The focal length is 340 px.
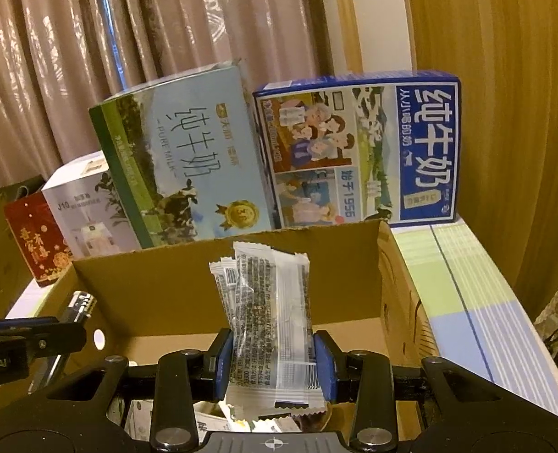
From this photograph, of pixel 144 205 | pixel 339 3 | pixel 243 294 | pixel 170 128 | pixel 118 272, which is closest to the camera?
pixel 243 294

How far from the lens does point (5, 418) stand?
45mm

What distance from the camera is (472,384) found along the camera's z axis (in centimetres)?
7.0

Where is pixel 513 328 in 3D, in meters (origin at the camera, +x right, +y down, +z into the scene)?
(0.266, 0.109, 0.309)

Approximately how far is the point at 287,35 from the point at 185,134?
3.284 ft

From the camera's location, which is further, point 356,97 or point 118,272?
point 356,97

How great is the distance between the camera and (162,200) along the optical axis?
1.510 ft

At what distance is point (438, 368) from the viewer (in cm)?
7.9

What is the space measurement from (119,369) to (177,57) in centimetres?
136.3

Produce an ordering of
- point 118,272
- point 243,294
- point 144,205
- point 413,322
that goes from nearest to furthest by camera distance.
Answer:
point 243,294 → point 413,322 → point 118,272 → point 144,205

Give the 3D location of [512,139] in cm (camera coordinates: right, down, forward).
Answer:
(44.0, -17.4, 52.7)

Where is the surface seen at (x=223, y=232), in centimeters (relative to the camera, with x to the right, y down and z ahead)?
(-7.9, 0.8, 49.2)

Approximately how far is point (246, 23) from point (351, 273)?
3.888 feet

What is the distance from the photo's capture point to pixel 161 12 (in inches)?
42.62

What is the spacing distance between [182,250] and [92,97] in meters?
1.284

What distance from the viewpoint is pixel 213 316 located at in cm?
36.8

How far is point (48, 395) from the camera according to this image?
2.35 inches

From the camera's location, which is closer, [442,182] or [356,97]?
[356,97]

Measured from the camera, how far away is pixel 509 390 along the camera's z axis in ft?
0.821

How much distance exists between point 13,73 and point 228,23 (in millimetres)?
1029

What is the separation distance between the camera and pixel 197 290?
1.138 feet

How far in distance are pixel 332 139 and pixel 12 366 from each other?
0.433 meters

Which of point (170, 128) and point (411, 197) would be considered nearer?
point (170, 128)
